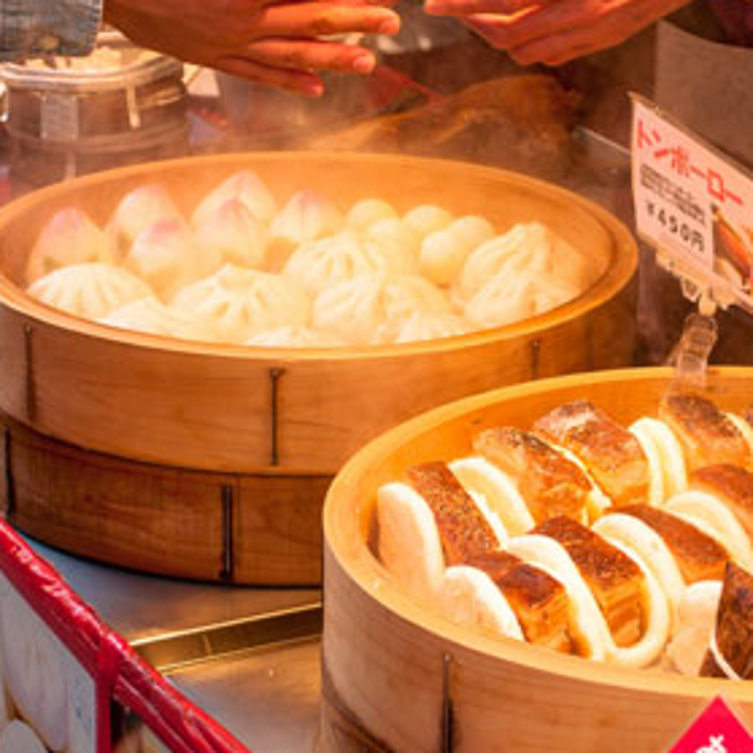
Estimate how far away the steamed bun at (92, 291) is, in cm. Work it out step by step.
Opposite edges: (36, 300), (144, 280)
True span ~ 17.2 cm
Apparent span = sqrt((144 - 36)**2 + (300 - 280)**2) = 110 px
Focal length ~ 1880 px
Distance from the camera = focal length * true span / apparent span = 1880 * 17.2 / 110 = 294.0 cm
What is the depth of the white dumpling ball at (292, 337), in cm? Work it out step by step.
Opposite edges: (248, 338), (340, 341)
True span ~ 14.1 cm
Apparent span = sqrt((340 - 248)**2 + (341 - 338)**2) = 92 px
Distance from the camera = focal length * true span / apparent span = 1880 * 14.1 / 92 = 288.1 cm
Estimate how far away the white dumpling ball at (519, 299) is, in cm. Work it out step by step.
Opposite edges: (463, 317), (576, 290)
True span ~ 18.7 cm
Apparent span = sqrt((576 - 463)**2 + (317 - 290)**2) = 116 px
Distance from the camera = focal length * true span / apparent span = 1880 * 18.7 / 116 = 303.1 cm
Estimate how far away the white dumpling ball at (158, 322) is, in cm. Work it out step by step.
Opposite edges: (102, 317), (219, 337)
True span ~ 18.0 cm
Apparent span = sqrt((219 - 102)**2 + (337 - 317)**2) = 119 px
Distance from the camera = focal length * true span / apparent span = 1880 * 18.0 / 119 = 284.4 cm
